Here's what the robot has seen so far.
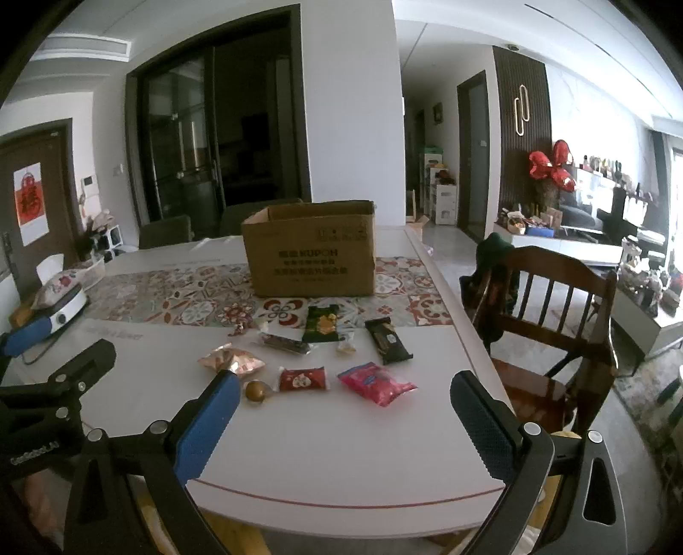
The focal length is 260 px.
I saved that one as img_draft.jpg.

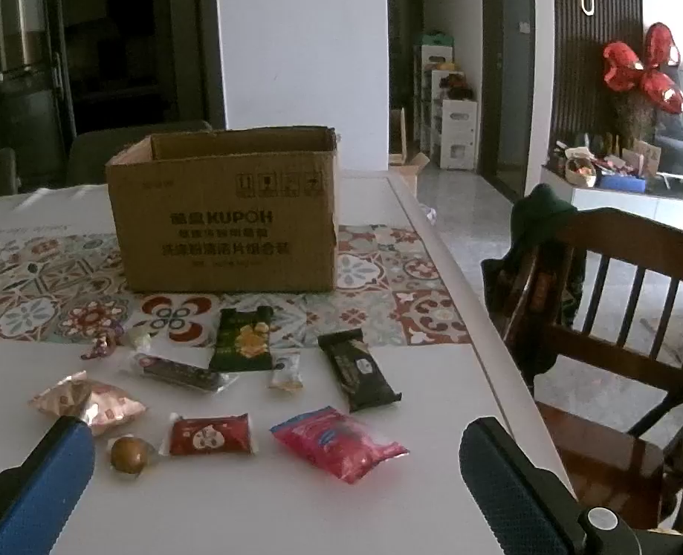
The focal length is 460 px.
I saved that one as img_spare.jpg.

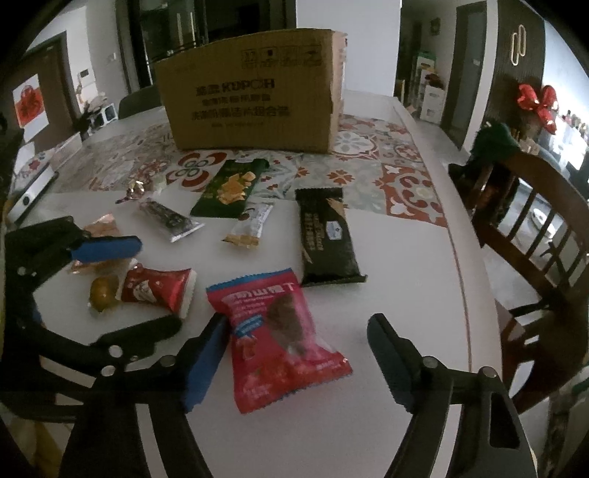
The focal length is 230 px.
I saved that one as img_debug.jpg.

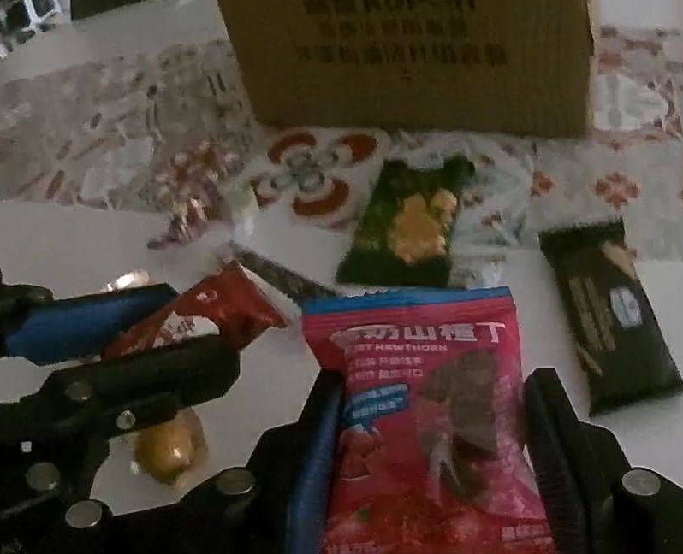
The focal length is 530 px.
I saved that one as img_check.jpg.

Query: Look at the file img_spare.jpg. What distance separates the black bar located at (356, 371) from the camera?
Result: About 14.1 inches
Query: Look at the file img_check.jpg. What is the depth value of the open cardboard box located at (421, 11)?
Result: About 10.1 inches
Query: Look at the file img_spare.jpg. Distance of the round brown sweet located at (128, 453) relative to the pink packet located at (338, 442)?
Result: About 5.5 inches
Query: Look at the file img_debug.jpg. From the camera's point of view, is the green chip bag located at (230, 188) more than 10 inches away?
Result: No
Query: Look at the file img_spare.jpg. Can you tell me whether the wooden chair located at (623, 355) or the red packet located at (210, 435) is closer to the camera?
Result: The red packet
